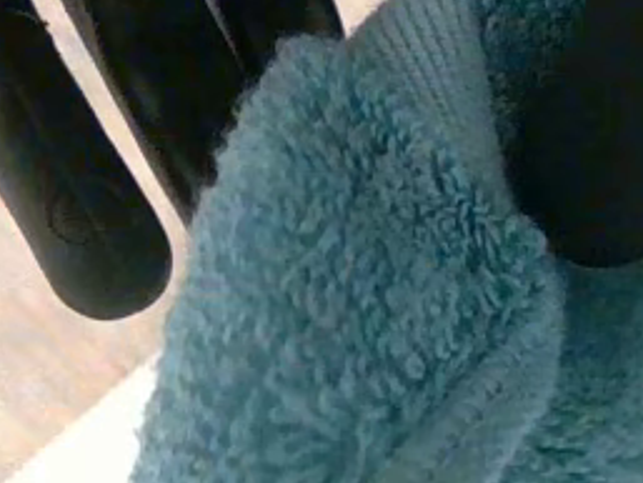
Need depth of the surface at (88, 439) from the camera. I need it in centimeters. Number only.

71

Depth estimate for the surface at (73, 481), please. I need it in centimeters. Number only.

67

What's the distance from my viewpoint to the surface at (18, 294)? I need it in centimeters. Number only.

71

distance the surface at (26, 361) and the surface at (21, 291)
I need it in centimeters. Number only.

5

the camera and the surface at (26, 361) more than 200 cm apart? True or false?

false

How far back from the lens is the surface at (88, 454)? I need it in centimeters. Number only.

69

